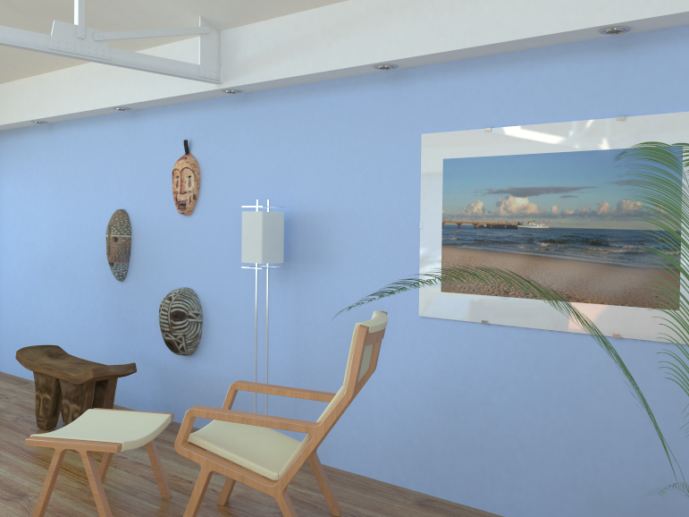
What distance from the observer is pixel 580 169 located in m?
3.52

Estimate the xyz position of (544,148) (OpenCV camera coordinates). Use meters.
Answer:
(0.91, -0.50, 3.63)

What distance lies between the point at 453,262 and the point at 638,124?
3.57 feet

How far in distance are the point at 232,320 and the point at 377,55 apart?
1.99 m

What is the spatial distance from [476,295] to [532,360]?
41 centimetres

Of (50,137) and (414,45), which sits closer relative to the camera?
(414,45)

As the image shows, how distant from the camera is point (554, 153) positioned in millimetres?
3602

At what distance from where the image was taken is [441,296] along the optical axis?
13.2ft

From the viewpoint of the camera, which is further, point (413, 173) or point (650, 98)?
point (413, 173)

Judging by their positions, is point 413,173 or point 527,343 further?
point 413,173

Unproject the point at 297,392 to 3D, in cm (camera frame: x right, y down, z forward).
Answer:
(-23, 64, 379)

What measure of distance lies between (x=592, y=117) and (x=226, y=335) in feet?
8.84

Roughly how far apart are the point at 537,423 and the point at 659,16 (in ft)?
6.01

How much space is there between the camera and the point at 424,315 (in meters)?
4.09

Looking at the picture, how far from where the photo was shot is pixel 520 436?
376 centimetres

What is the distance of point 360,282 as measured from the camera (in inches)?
172

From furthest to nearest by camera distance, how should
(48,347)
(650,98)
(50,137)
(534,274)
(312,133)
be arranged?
(50,137), (48,347), (312,133), (534,274), (650,98)

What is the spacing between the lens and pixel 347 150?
4.41 m

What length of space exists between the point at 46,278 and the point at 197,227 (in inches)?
81.0

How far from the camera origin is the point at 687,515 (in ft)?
10.8

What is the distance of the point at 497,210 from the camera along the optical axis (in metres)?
3.80

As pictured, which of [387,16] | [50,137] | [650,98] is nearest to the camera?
[650,98]

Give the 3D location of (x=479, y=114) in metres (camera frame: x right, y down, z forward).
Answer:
(0.65, -0.70, 3.86)
